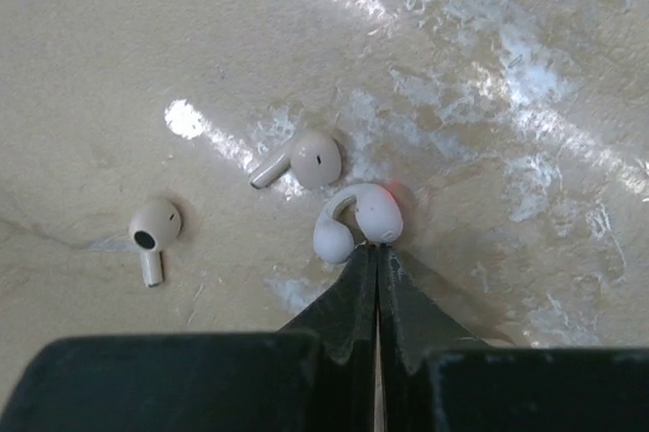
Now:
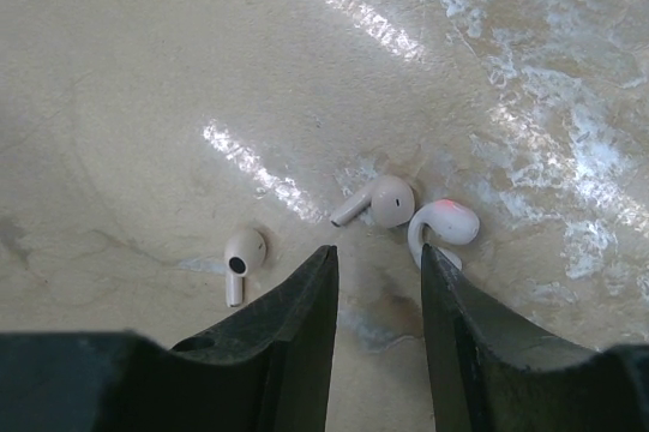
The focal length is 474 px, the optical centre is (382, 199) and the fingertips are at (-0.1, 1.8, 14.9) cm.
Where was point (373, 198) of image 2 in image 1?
[293, 157]
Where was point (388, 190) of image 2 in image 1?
[307, 146]
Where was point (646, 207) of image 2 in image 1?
[590, 134]
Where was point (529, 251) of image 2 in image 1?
[466, 196]
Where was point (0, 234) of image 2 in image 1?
out of view
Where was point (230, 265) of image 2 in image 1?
[137, 240]
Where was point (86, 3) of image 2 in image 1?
out of view
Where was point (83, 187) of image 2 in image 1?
out of view
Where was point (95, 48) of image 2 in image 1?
out of view
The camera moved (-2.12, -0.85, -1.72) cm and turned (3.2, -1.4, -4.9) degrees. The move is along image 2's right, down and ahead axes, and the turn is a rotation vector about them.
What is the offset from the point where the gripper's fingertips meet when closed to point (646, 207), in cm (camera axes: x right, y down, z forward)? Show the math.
Match in image 1: (590, 134)
Lens distortion: small
Corrected for the turn = (590, 134) rotated by (-3.2, 1.4, 4.9) degrees = (607, 179)
Disparity in x = 607 − 646 = -39 px
Pixels from centre = 607 − 382 = 225 px
Depth = (focal length × move right − pixels from centre × move ahead) / disparity = (474 × (-2.12) − 225 × (-1.72)) / (-39) = (-1004.88 − (-387)) / (-39) = -617.88 / (-39) = 15.8 cm
Right of the camera = (x − centre x) × depth / focal length = (646 − 382) × 15.8 / 474 = 8.8 cm
Down from the camera = (y − centre y) × depth / focal length = (207 − 199) × 15.8 / 474 = 0.3 cm
Offset = (right, down, depth) − fingertips = (8.8, 0.3, 15.8) − (-0.1, 1.8, 14.9) = (8.9, -1.5, 0.9) cm
Is that point where the fingertips would close? no
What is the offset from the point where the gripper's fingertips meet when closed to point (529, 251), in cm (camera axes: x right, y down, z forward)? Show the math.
Match in image 1: (466, 196)
Lens distortion: small
Corrected for the turn = (466, 196) rotated by (-3.2, 1.4, 4.9) degrees = (477, 230)
Disparity in x = 477 − 529 = -52 px
Pixels from centre = 477 − 382 = 95 px
Depth = (focal length × move right − pixels from centre × move ahead) / disparity = (474 × (-2.12) − 95 × (-1.72)) / (-52) = (-1004.88 − (-163.4)) / (-52) = -841.48 / (-52) = 16.2 cm
Right of the camera = (x − centre x) × depth / focal length = (529 − 382) × 16.2 / 474 = 5.0 cm
Down from the camera = (y − centre y) × depth / focal length = (251 − 199) × 16.2 / 474 = 1.8 cm
Offset = (right, down, depth) − fingertips = (5.0, 1.8, 16.2) − (-0.1, 1.8, 14.9) = (5.1, 0.0, 1.3) cm
Is that point where the fingertips would close? no
